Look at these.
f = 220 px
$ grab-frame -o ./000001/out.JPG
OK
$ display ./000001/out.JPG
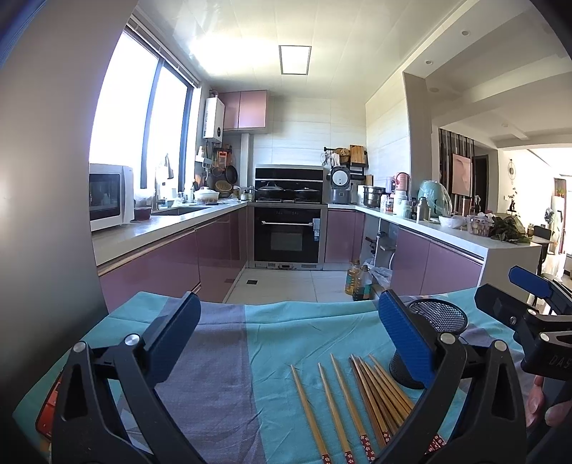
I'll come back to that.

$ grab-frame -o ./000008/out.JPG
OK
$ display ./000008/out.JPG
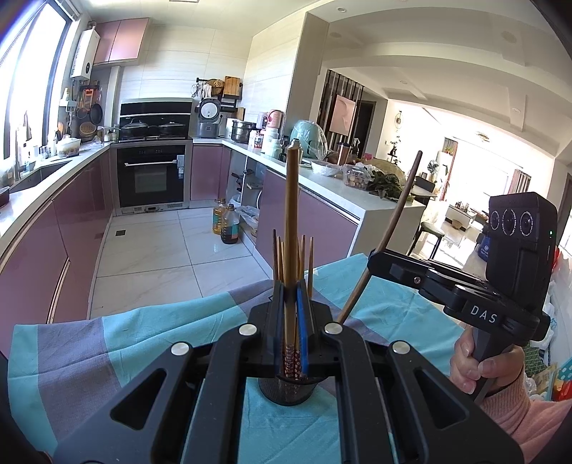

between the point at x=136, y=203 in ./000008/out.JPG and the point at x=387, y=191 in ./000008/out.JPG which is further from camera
the point at x=136, y=203 in ./000008/out.JPG
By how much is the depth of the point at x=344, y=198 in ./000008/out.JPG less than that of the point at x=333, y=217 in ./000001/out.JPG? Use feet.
5.3 feet
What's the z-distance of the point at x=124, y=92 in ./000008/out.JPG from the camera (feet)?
5.4 feet
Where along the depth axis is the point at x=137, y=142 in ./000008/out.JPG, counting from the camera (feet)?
5.5 feet
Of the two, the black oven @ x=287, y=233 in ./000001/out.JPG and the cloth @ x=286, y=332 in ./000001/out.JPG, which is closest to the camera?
the cloth
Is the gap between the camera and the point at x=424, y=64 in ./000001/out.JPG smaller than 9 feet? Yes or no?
yes
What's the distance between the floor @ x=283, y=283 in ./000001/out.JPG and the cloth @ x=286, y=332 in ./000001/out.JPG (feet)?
6.4 feet
